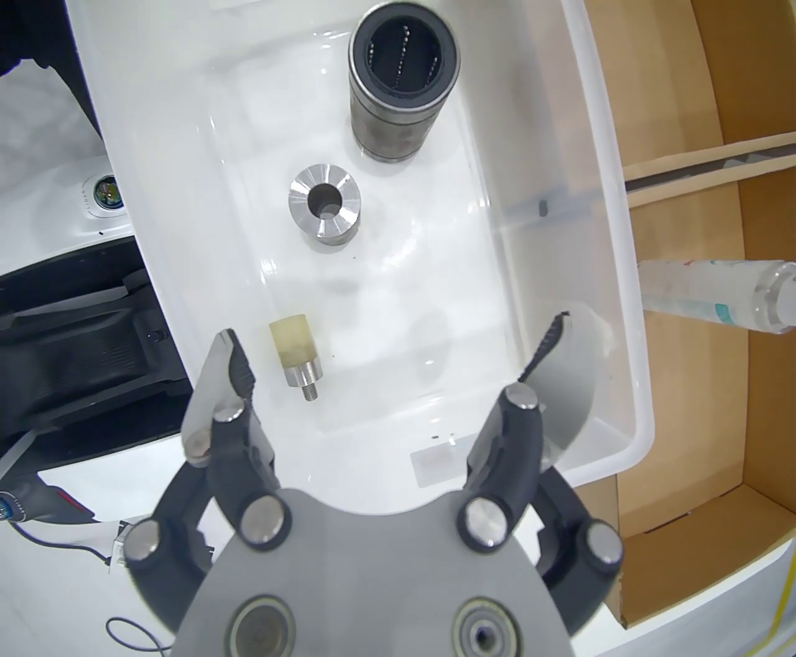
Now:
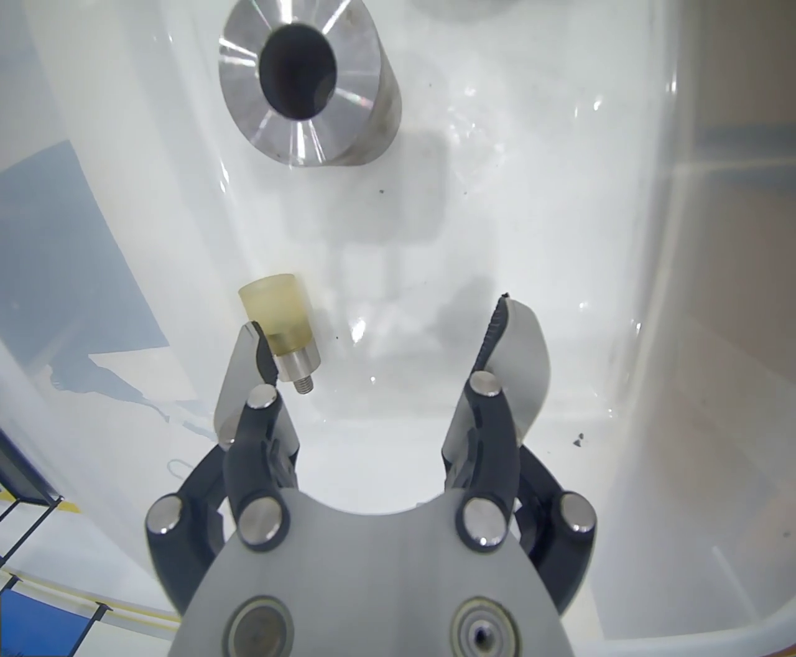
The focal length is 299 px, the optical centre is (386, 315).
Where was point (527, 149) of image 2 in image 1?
[427, 229]
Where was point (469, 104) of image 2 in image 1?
[394, 211]
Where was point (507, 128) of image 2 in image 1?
[415, 220]
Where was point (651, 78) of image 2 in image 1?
[476, 191]
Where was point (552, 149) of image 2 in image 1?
[439, 227]
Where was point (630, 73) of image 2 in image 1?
[466, 190]
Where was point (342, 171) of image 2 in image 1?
[332, 247]
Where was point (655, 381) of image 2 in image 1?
[534, 345]
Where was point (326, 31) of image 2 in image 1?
[338, 187]
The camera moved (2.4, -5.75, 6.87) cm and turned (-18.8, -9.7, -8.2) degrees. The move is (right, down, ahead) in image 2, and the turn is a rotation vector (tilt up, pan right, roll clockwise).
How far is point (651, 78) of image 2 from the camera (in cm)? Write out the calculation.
Same point in image 1: (476, 191)
Lens distortion: too large to triangulate
Depth ≈ 8.7 cm
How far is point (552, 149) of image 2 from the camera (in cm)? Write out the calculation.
Same point in image 1: (439, 227)
Lens distortion: too large to triangulate
Depth ≈ 10.2 cm
